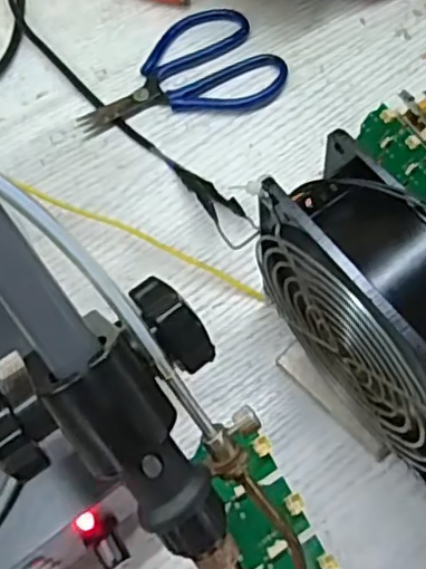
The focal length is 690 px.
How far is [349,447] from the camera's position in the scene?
1.087 feet

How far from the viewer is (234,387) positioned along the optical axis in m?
0.347

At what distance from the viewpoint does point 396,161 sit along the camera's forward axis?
379 mm

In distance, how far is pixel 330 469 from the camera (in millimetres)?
328

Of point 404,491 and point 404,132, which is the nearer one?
point 404,491

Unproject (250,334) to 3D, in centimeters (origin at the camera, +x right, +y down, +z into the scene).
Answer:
(2.0, 2.4, 35.8)

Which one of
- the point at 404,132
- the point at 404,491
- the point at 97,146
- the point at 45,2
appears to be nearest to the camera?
the point at 404,491

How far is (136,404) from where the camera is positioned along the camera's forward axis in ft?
0.649

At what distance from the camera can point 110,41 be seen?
1.443 ft

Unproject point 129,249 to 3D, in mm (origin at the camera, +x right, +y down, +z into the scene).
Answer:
(-44, -20, 377)

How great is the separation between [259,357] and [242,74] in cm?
18.0

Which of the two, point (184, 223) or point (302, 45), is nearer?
point (184, 223)

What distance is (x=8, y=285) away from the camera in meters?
0.184

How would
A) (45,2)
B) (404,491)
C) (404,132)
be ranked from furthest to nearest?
(45,2)
(404,132)
(404,491)

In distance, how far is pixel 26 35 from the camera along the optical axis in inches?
17.30

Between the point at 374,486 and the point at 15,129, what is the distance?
282mm

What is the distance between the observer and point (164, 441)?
0.663 feet

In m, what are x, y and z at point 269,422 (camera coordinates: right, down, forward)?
(0.028, 0.064, 0.340)

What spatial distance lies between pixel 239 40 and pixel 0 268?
30.2cm

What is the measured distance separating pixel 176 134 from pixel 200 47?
2.76 inches

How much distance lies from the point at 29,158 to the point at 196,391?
169mm

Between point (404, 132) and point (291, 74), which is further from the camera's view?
point (291, 74)
